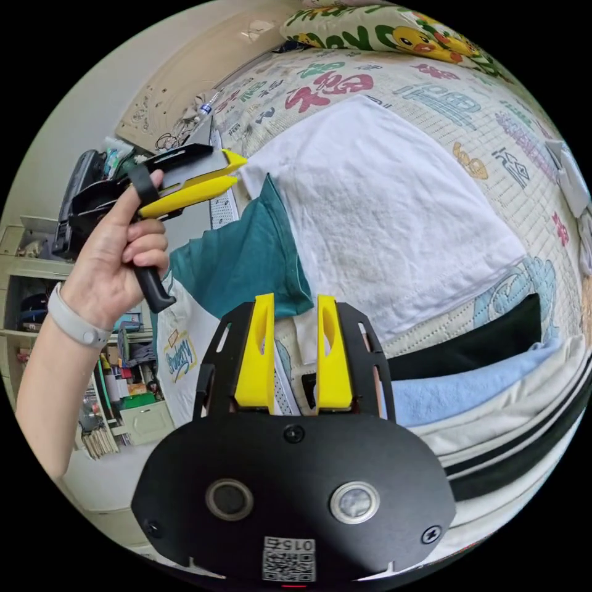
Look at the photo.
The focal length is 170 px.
For this image, determine the depth of pixel x=298, y=271. Use meters. Reply in plain English.
=> Maybe 0.209 m.
For this image, determine the depth of pixel x=301, y=190. Use meters. Reply in plain English.
=> Maybe 0.202 m.
For this image, determine the depth of pixel x=293, y=195. Use meters. Reply in plain English.
=> Maybe 0.210 m.
For this image, determine the depth of pixel x=374, y=213. Use meters. Reply in plain English.
=> Maybe 0.153 m.
For this image, determine the depth of pixel x=373, y=441. Use meters. Reply in plain English.
=> Maybe 0.041 m.
